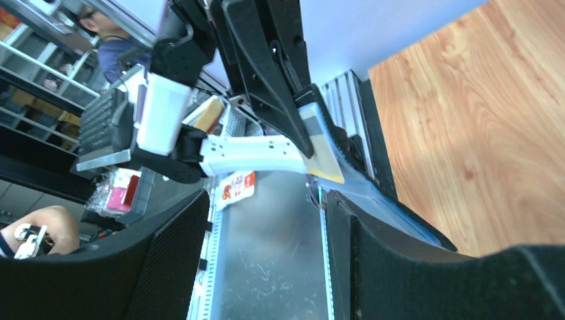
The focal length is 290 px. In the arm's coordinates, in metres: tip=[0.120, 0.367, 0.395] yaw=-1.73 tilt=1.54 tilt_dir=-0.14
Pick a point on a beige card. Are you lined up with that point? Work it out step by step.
Beige card: pixel (321, 159)
Where the gripper would land if lowered vertically: (453, 308)
Offset right in the image ≈ 0.002 m
Offset up in the image ≈ 0.059 m
Image right, in the arm's axes = (cos(yaw), sin(yaw)) = (cos(-1.73), sin(-1.73)) = (-0.159, -0.987)
Image up, in the arm's axes = (-sin(yaw), cos(yaw)) = (0.987, -0.159)
Move = offset right × image right + offset up × image up = 0.002 × (-0.159, -0.987) + 0.059 × (0.987, -0.159) = (0.058, -0.011) m
New position = tip + move = (0.120, 0.367) + (0.058, -0.011) = (0.178, 0.356) m
Distance to move = √(0.058² + (-0.011)²) = 0.059 m
Lined up (within 0.02 m)? 0.059 ≥ 0.02, so no
